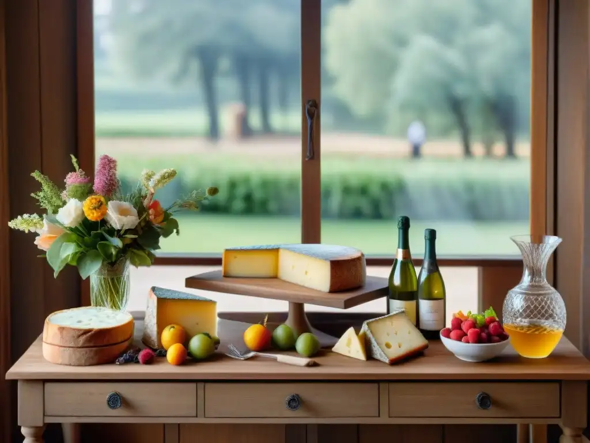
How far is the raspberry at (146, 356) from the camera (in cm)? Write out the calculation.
Endpoints: (137, 355), (155, 355)
Real size ≈ 4.8 cm
Apparent size = 155 − 137 = 18 px
Focal length ≈ 690 px
Depth = focal length × real size ÷ apparent size = 690 × 4.8 ÷ 18 = 184.0 cm
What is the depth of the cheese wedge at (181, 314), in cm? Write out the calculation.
Endpoints: (144, 317), (217, 317)
Real size ≈ 21.5 cm
Apparent size = 217 − 144 = 73 px
Depth = focal length × real size ÷ apparent size = 690 × 21.5 ÷ 73 = 203.2 cm
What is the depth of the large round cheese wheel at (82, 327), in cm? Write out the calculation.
Endpoints: (44, 327), (133, 327)
Real size ≈ 24.9 cm
Apparent size = 133 − 44 = 89 px
Depth = focal length × real size ÷ apparent size = 690 × 24.9 ÷ 89 = 193.0 cm
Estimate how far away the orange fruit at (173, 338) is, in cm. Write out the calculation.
Endpoints: (167, 325), (167, 350)
Real size ≈ 7.0 cm
Apparent size = 350 − 325 = 25 px
Depth = focal length × real size ÷ apparent size = 690 × 7.0 ÷ 25 = 193.2 cm
